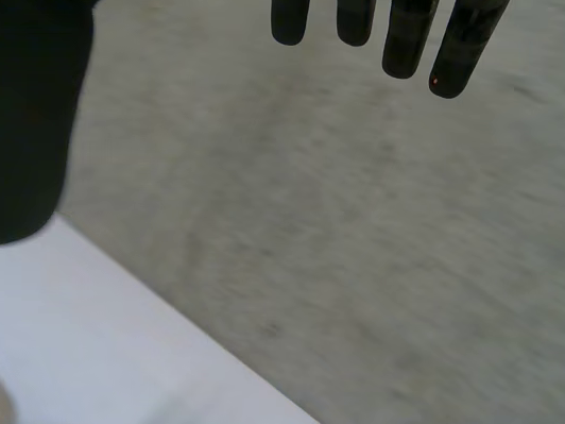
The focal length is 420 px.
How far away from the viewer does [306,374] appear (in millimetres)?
649

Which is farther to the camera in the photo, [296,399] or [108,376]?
[296,399]

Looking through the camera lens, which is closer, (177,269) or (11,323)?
(11,323)

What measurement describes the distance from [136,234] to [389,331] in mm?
433

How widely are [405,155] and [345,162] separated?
8.5cm

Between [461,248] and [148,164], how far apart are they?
1.655 ft

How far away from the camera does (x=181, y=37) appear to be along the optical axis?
0.672 meters

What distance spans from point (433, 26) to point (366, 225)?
0.301m

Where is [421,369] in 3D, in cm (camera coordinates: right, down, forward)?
(19.8, 22.4, 61.2)

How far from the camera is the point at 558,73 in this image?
55.5 cm

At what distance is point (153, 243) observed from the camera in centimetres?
69.9

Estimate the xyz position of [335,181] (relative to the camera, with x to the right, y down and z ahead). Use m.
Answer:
(0.078, -0.047, 0.628)

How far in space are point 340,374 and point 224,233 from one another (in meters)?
0.276

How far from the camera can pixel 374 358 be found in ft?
2.053

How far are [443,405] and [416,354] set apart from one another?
0.256ft

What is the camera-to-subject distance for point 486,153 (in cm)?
58.0

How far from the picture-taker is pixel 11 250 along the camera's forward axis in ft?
1.858

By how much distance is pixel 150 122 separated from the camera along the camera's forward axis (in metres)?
0.692

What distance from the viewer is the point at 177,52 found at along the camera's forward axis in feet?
2.215

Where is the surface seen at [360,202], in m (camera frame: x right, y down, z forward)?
(0.115, -0.015, 0.621)
